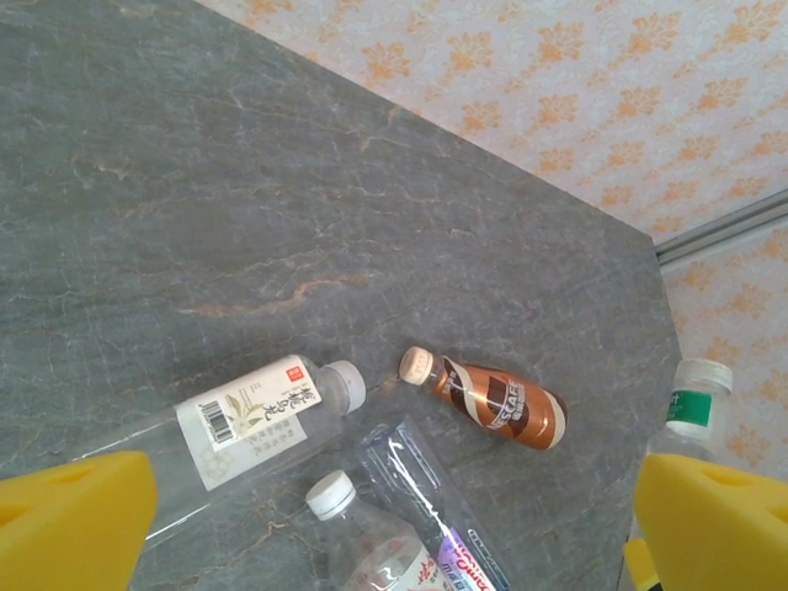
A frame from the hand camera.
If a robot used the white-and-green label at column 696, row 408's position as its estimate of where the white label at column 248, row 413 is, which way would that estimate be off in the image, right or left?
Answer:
Right
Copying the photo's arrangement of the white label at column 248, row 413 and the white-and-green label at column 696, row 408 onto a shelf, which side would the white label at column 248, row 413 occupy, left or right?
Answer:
Left
